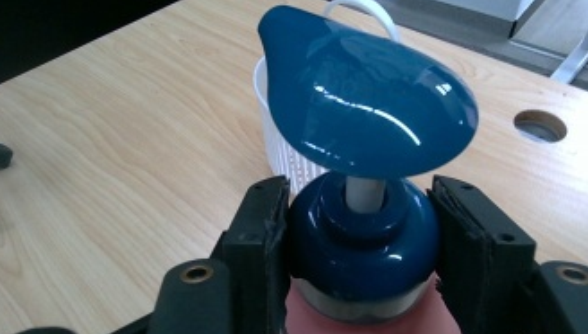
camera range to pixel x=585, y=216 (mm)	295
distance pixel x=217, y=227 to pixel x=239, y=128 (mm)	124
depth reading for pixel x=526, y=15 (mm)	1578
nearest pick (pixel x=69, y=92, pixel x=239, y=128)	pixel x=239, y=128
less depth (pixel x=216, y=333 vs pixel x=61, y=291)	pixel x=216, y=333
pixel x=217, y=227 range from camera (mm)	333
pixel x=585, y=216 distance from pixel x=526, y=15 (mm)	1626
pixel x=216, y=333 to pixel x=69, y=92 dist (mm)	526
